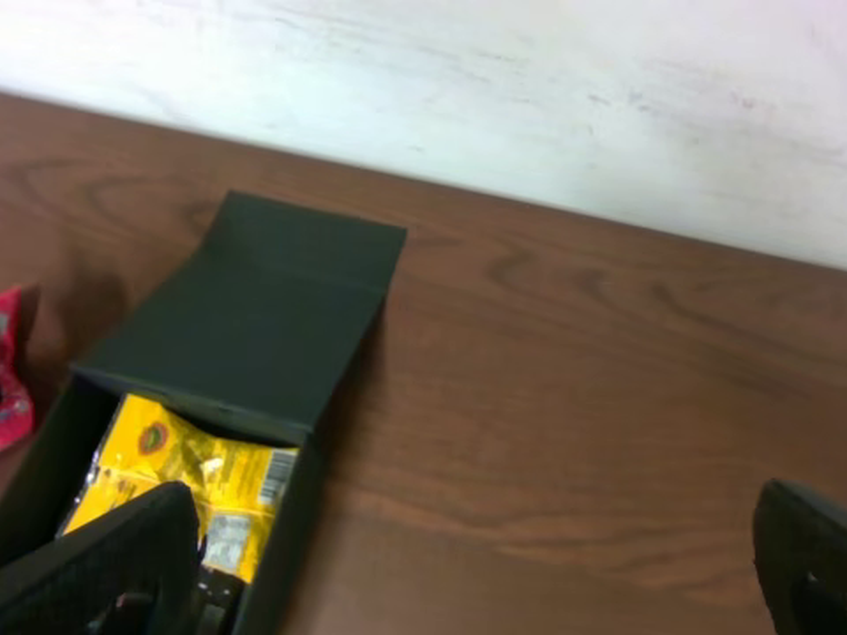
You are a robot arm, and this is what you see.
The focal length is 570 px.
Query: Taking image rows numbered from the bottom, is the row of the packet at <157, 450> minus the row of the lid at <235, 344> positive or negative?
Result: negative
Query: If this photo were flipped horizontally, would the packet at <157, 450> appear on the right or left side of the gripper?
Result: right
